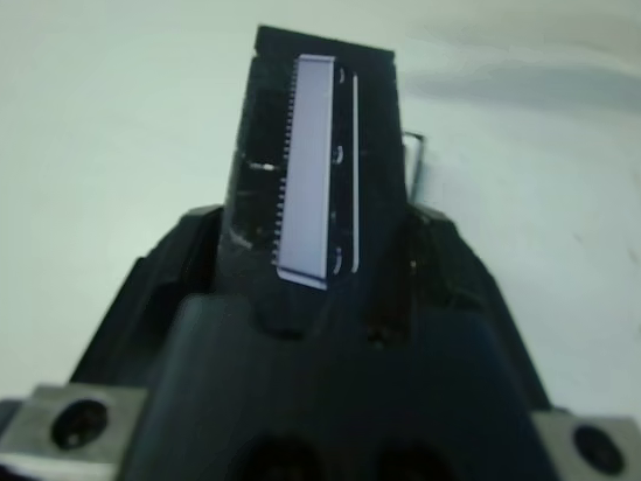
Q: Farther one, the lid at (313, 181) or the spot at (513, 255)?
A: the spot at (513, 255)
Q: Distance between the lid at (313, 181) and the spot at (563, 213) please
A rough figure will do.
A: roughly 21 cm
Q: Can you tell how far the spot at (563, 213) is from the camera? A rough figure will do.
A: roughly 23 cm
